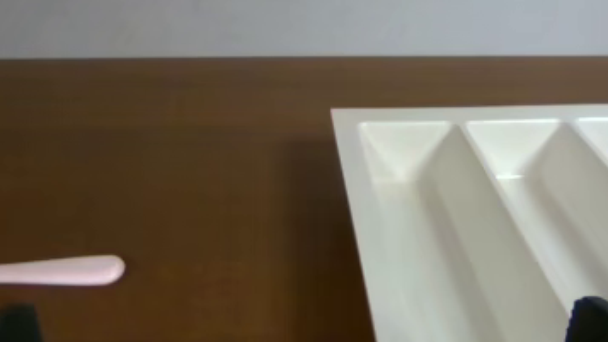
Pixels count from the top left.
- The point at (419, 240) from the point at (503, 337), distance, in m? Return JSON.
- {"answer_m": 0.085}
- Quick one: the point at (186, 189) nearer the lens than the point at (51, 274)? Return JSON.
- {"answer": false}
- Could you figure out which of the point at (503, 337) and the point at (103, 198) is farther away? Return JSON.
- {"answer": "point at (103, 198)"}
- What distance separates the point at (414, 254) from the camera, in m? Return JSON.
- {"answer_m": 0.362}
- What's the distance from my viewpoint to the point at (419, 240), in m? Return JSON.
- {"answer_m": 0.373}
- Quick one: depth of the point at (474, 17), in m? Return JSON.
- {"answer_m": 0.590}
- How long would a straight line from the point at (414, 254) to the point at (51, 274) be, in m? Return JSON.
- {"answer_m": 0.224}
